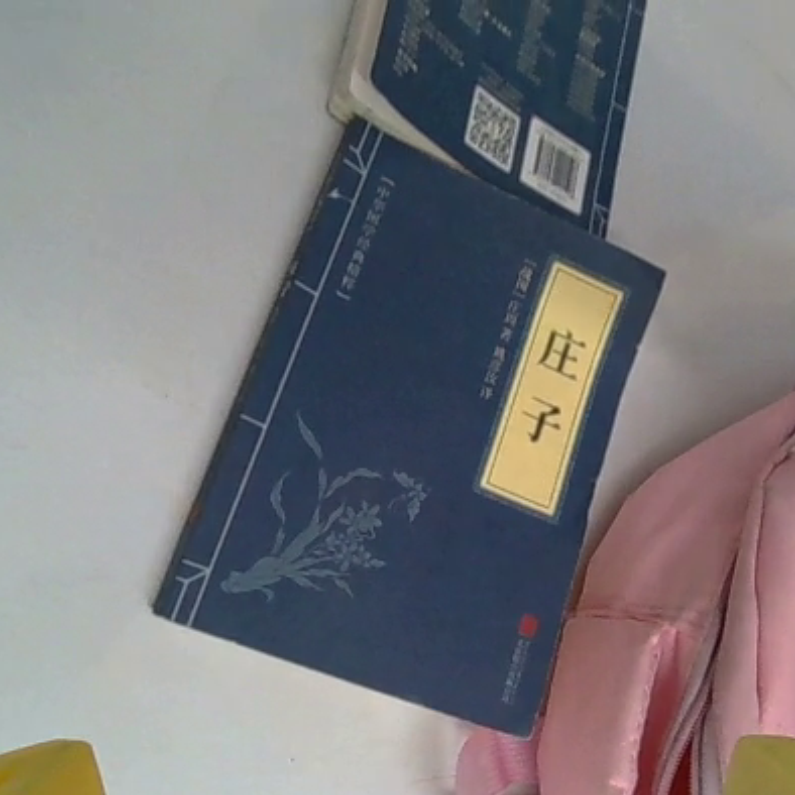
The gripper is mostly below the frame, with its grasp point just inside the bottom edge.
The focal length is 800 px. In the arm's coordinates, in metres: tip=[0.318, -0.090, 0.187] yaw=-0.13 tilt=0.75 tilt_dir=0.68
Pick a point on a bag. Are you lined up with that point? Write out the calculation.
Bag: pixel (729, 620)
Going straight down, the gripper lands at: (110, 635)
Error right in the picture ~ 0.188 m
Error up in the picture ~ -0.003 m
Picture right, in the arm's axes = (cos(yaw), sin(yaw)) = (cos(-0.13), sin(-0.13)) = (0.992, -0.130)
Picture up, in the arm's axes = (-sin(yaw), cos(yaw)) = (0.130, 0.992)
Move = error right * picture right + error up * picture up = 0.188 * (0.992, -0.130) + (-0.003) * (0.130, 0.992) = (0.186, -0.027) m
Goal = tip + move = (0.318, -0.090) + (0.186, -0.027) = (0.504, -0.117) m
Distance to move = sqrt(0.186**2 + (-0.027)**2) = 0.188 m
Lined up (within 0.02 m)? 0.188 >= 0.02, so no
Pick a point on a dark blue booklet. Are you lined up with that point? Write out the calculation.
Dark blue booklet: pixel (384, 535)
Going straight down, the gripper lands at: (110, 635)
Error right in the picture ~ 0.085 m
Error up in the picture ~ 0.029 m
Picture right, in the arm's axes = (cos(yaw), sin(yaw)) = (cos(-0.13), sin(-0.13)) = (0.992, -0.130)
Picture up, in the arm's axes = (-sin(yaw), cos(yaw)) = (0.130, 0.992)
Move = error right * picture right + error up * picture up = 0.085 * (0.992, -0.130) + 0.029 * (0.130, 0.992) = (0.088, 0.018) m
Goal = tip + move = (0.318, -0.090) + (0.088, 0.018) = (0.406, -0.072) m
Distance to move = sqrt(0.088**2 + 0.018**2) = 0.090 m
Lined up (within 0.02 m)? 0.090 >= 0.02, so no
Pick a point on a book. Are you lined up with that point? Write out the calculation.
Book: pixel (509, 89)
Going straight down, the gripper lands at: (110, 635)
Error right in the picture ~ 0.147 m
Error up in the picture ~ 0.206 m
Picture right, in the arm's axes = (cos(yaw), sin(yaw)) = (cos(-0.13), sin(-0.13)) = (0.992, -0.130)
Picture up, in the arm's axes = (-sin(yaw), cos(yaw)) = (0.130, 0.992)
Move = error right * picture right + error up * picture up = 0.147 * (0.992, -0.130) + 0.206 * (0.130, 0.992) = (0.173, 0.185) m
Goal = tip + move = (0.318, -0.090) + (0.173, 0.185) = (0.491, 0.095) m
Distance to move = sqrt(0.173**2 + 0.185**2) = 0.253 m
Lined up (within 0.02 m)? 0.253 >= 0.02, so no
